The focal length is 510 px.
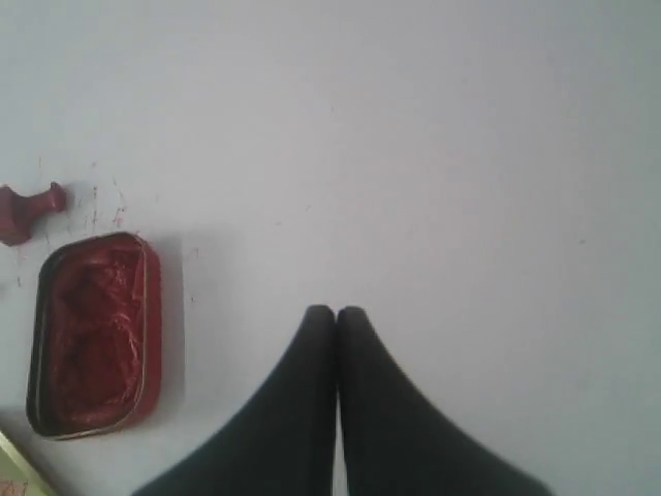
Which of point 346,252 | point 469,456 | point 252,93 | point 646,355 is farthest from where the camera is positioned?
point 252,93

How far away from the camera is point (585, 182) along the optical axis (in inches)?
13.95

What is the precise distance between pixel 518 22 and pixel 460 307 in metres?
0.249

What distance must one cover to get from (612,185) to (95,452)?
0.387 m

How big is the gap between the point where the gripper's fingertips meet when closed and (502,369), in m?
0.225

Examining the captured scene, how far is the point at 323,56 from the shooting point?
447 mm

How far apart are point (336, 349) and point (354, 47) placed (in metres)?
0.389

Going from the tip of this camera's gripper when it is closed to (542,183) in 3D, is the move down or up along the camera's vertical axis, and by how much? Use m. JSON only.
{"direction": "up", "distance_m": 0.063}

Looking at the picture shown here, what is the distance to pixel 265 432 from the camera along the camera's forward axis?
7.4cm

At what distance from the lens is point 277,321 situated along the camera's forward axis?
0.352 metres

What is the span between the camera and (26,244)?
0.417m

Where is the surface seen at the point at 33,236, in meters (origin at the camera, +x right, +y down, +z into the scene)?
(-0.241, 0.009, 0.419)

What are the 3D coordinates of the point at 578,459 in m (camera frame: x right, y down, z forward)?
(0.138, 0.129, 0.284)

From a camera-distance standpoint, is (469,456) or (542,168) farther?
(542,168)

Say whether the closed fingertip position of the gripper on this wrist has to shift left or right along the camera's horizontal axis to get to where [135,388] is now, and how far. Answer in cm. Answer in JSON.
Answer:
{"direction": "left", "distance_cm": 12.8}

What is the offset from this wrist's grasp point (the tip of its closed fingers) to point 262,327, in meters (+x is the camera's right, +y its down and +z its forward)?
(-0.048, 0.037, 0.232)

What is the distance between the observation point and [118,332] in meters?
0.355

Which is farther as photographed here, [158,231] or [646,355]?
[158,231]

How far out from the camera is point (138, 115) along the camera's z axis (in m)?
0.456

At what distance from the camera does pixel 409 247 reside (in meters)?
0.358

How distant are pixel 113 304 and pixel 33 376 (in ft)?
0.223

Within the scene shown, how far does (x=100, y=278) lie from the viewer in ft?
1.218

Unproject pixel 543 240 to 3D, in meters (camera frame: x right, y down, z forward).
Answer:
(0.143, 0.010, 0.342)

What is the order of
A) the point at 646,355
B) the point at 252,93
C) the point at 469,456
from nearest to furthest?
the point at 469,456 → the point at 646,355 → the point at 252,93

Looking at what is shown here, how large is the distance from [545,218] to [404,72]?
0.546ft

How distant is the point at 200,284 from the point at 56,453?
141 millimetres

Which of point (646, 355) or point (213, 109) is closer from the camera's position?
point (646, 355)
